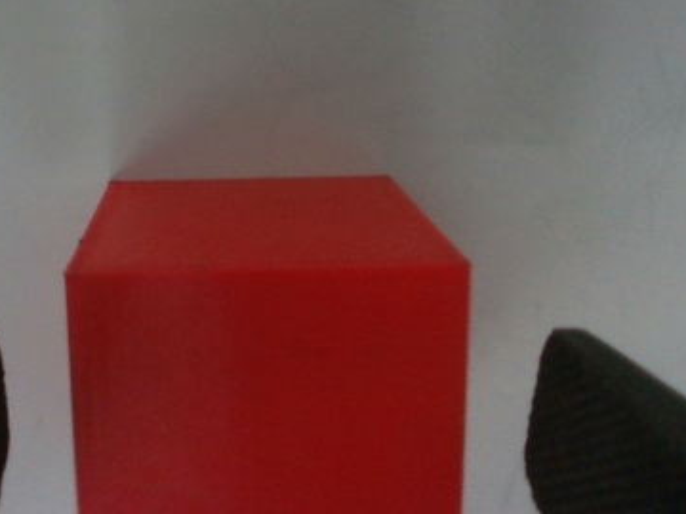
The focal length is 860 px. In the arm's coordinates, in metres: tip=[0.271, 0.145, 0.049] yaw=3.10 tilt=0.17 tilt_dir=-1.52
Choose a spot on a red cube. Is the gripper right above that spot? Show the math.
Red cube: pixel (267, 334)
Where the gripper would land: (267, 399)
Offset right in the image ≈ 0.000 m
Offset up in the image ≈ 0.012 m
Image right, in the arm's axes = (cos(yaw), sin(yaw)) = (cos(3.10), sin(3.10)) = (-0.999, 0.042)
Image up, in the arm's axes = (-sin(yaw), cos(yaw)) = (-0.042, -0.999)
Move = offset right · image right + offset up · image up = 0.000 · (-0.999, 0.042) + 0.012 · (-0.042, -0.999) = (-0.001, -0.012) m
New position = tip + move = (0.271, 0.145) + (-0.001, -0.012) = (0.270, 0.133) m
Distance to move = √((-0.001)² + (-0.012)²) = 0.012 m
Lined up (within 0.02 m)? 0.012 < 0.02, so yes
